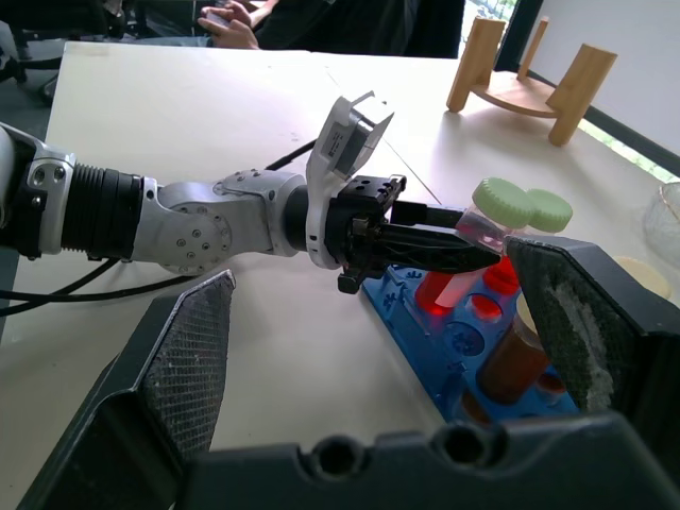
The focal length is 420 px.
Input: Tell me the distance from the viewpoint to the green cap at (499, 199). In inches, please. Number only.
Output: 8.9
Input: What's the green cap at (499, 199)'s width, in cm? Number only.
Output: 3.2
